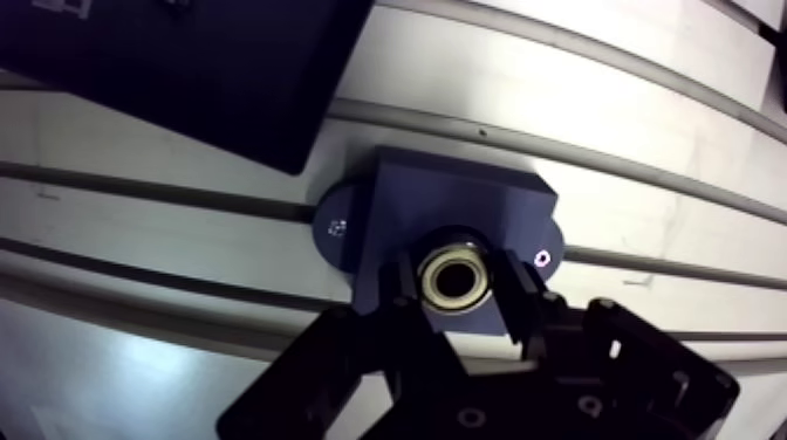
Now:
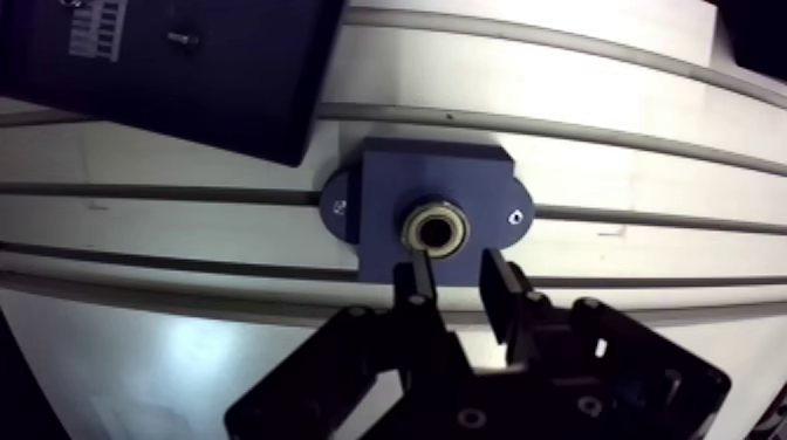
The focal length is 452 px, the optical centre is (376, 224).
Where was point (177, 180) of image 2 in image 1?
[143, 174]
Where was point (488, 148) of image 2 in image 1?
[524, 174]
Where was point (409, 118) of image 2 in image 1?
[434, 129]
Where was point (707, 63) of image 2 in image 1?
[759, 107]
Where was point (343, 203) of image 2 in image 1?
[342, 223]
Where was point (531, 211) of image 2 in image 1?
[560, 252]
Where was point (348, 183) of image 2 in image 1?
[352, 199]
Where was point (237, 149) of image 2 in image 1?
[220, 143]
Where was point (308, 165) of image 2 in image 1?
[307, 174]
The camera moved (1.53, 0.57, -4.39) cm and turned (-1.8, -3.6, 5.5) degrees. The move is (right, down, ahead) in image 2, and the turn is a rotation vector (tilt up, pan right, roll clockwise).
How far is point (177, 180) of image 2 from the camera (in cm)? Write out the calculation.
Match in image 1: (143, 174)
Lens distortion: too large to triangulate
Depth ≈ 24.3 cm
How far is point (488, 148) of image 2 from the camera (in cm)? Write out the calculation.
Match in image 1: (524, 174)
Lens distortion: small
Without the rotation = (524, 174) rotated by (1.8, 3.6, -5.5) degrees = (550, 143)
Parallax in x = 550 − 488 = 62 px
Pixels from centre = 550 − 376 = 174 px
Depth = (focal length × move right − pixels from centre × move ahead) ÷ parallax = (452 × 1.53 − 174 × (-4.39)) ÷ 62 = (691.56 − (-763.86)) ÷ 62 = 1455.42 ÷ 62 = 23.5 cm
